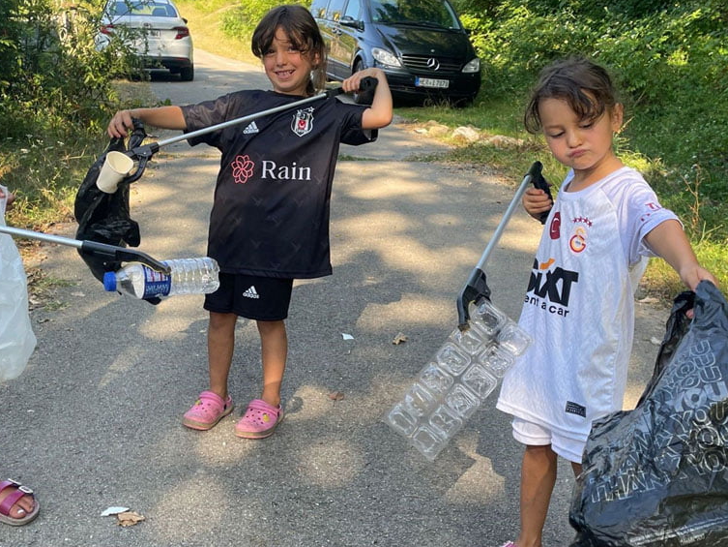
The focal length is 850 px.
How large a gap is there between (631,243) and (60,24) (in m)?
9.10

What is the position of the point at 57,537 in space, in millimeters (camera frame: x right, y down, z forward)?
(-1066, 918, 2906)

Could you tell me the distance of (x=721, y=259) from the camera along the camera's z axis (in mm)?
5811

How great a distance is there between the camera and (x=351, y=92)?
10.9 ft

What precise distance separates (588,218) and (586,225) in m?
0.02

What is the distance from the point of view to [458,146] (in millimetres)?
10593

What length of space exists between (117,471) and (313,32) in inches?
75.3

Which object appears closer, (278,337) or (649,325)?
(278,337)

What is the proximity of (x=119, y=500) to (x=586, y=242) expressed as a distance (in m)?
1.94

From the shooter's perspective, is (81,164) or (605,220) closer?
(605,220)

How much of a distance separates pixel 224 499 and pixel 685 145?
7.57 metres

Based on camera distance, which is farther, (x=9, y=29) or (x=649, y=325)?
(x=9, y=29)

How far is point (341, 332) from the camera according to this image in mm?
4880

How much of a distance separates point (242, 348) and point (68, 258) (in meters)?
1.99

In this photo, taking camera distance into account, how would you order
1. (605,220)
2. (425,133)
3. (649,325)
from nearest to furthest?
(605,220) → (649,325) → (425,133)

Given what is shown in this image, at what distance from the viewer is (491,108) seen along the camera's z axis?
13.5 metres

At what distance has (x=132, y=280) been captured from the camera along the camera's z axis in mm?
2608

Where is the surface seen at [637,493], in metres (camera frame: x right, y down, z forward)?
(0.66, 0.53, 2.07)

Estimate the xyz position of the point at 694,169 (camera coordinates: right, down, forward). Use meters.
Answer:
(3.16, -0.99, 8.25)

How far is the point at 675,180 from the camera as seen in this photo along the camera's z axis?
819cm

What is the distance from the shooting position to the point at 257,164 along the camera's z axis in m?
3.38

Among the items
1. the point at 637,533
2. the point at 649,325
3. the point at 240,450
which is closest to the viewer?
the point at 637,533

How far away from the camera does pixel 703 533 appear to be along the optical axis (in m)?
2.03
